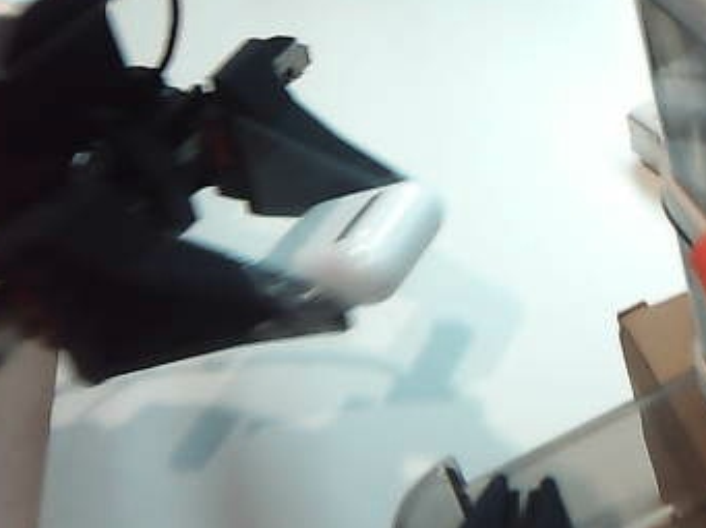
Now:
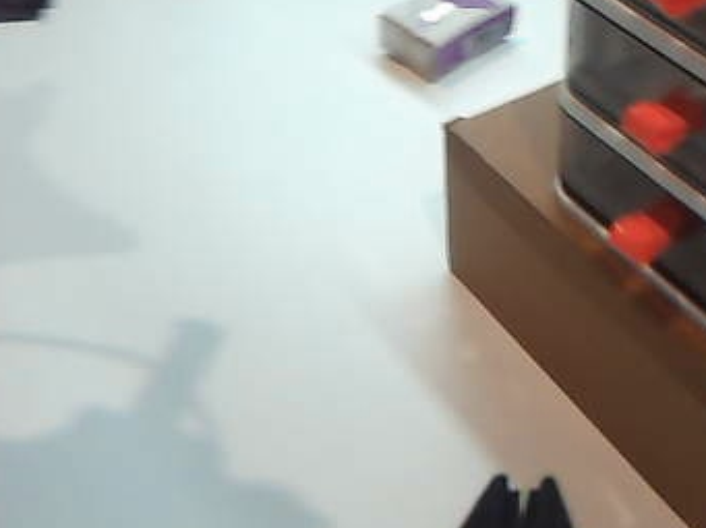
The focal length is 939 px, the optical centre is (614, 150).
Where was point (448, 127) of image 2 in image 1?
[623, 317]
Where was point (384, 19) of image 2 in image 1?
[631, 119]
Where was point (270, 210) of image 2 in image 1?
[465, 373]
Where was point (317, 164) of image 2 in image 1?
[530, 311]
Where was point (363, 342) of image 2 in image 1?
out of view
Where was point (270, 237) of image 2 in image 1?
[455, 412]
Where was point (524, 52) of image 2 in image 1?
out of view
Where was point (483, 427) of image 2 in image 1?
out of view
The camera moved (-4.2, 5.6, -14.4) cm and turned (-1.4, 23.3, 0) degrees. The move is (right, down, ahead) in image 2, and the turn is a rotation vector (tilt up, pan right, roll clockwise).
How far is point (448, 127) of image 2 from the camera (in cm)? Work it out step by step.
In image 1: (623, 317)
Lens distortion: small
Corrected for the turn = (623, 317) rotated by (1.4, -23.3, 0) degrees = (221, 306)
Disparity in x = 221 - 448 = -227 px
Pixels from centre = 221 - 614 = -393 px
Depth = (focal length · move right - pixels from centre · move ahead) / disparity = (939 · (-4.2) - (-393) · (-14.4)) / (-227) = (-3943.8 - 5659.2) / (-227) = -9603 / (-227) = 42.3 cm
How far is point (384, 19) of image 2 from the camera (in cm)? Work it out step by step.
In image 1: (631, 119)
Lens distortion: small
Corrected for the turn = (631, 119) rotated by (1.4, -23.3, 0) degrees = (229, 92)
Disparity in x = 229 - 384 = -155 px
Pixels from centre = 229 - 614 = -385 px
Depth = (focal length · move right - pixels from centre · move ahead) / disparity = (939 · (-4.2) - (-385) · (-14.4)) / (-155) = (-3943.8 - 5544) / (-155) = -9487.8 / (-155) = 61.2 cm
